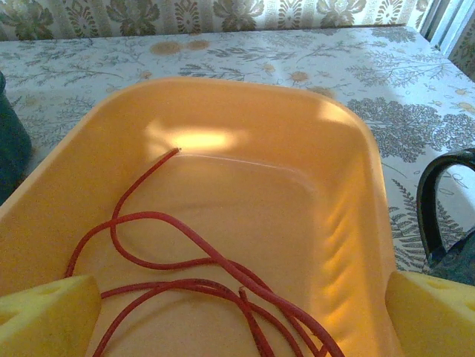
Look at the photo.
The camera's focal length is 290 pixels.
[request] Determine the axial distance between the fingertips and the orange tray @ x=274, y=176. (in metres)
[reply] 0.123 metres
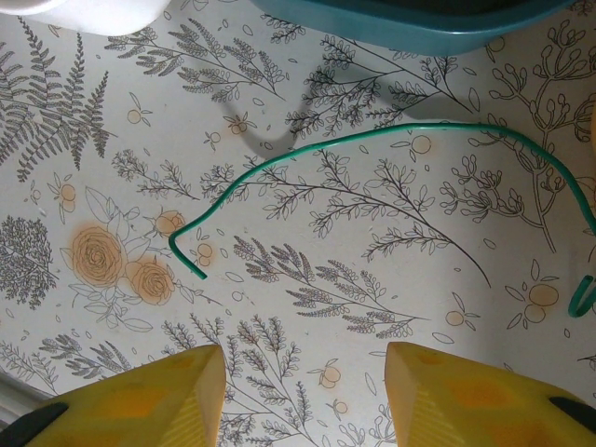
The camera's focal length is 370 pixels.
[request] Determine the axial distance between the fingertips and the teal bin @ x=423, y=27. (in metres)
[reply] 0.057 metres
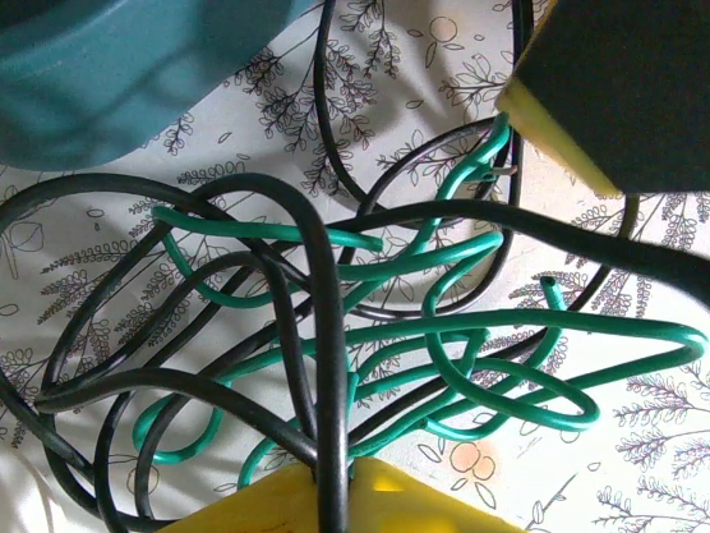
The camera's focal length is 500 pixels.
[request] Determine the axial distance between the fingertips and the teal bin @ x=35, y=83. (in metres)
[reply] 0.028 metres
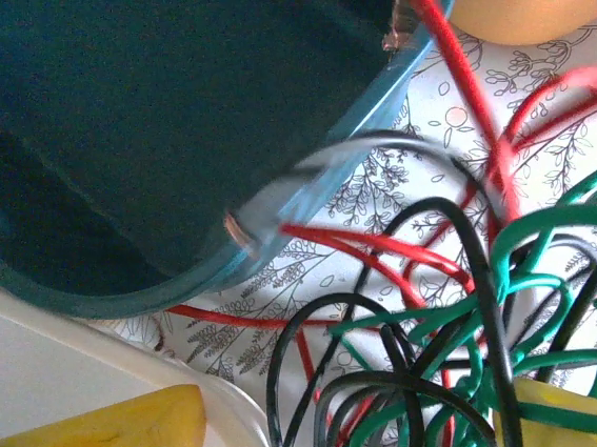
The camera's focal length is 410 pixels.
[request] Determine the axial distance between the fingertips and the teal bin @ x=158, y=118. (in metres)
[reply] 0.117 metres
